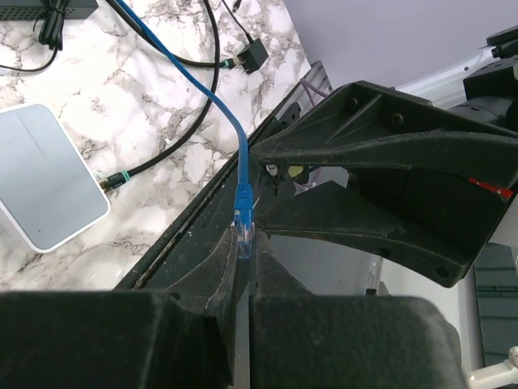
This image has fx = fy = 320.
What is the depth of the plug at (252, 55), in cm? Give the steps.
Physical size ~ 3.9 cm
Opposite edges: (246, 45), (260, 67)
Size in pixels = sqrt((260 - 246)**2 + (67 - 45)**2) = 26 px
Depth = focal length * physical size / size in pixels = 320 * 3.9 / 26 = 48.0 cm
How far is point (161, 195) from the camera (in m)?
0.349
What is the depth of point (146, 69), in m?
0.356
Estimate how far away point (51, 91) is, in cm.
27.0
